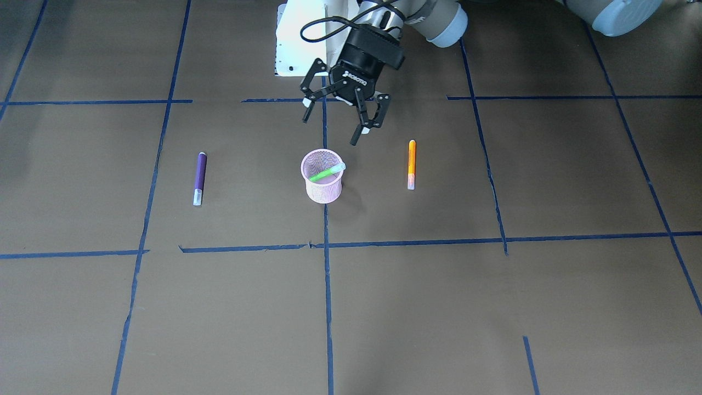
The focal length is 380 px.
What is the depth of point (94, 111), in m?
0.951
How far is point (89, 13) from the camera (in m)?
1.076
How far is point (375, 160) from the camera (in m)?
0.929
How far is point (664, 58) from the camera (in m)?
1.122
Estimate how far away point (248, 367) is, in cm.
72.8
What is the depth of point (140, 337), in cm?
74.6
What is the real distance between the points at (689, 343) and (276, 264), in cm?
87.2
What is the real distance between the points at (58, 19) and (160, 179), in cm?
62.6
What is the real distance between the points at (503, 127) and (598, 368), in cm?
58.4
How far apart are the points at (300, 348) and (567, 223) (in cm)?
66.4
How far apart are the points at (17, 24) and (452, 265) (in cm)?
131.9
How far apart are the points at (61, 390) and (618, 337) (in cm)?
109.0
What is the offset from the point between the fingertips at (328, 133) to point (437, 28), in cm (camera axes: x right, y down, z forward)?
18.8, -18.0, 0.0
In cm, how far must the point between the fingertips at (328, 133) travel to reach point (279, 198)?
28.1
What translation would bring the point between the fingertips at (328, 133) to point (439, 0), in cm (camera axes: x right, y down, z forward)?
18.5, -21.2, -3.2
